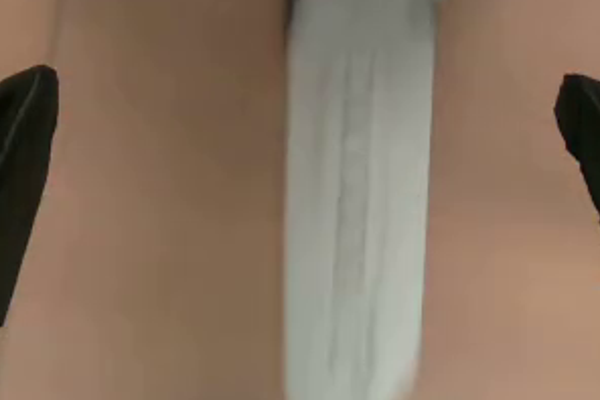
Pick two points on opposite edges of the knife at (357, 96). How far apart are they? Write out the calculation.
Actual size ~ 4.5 cm
Edge pixels: (289, 89), (430, 104)
Size in the image = sqrt((430 - 289)**2 + (104 - 89)**2) = 142 px
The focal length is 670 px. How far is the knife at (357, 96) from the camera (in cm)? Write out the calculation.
Distance = focal length * actual size / size in the image = 670 * 4.5 / 142 = 21.2 cm
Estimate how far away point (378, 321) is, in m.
0.198
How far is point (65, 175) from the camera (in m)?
0.214
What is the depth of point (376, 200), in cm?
20.2
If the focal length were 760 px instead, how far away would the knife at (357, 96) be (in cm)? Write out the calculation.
Distance = focal length * actual size / size in the image = 760 * 4.5 / 142 = 24.1 cm
